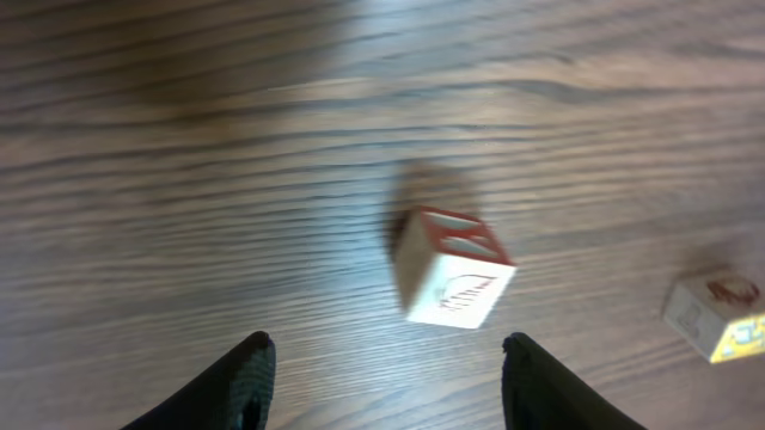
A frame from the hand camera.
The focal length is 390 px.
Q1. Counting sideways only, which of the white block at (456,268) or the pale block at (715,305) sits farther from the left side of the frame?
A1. The pale block.

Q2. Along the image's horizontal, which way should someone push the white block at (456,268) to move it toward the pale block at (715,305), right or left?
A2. Right.

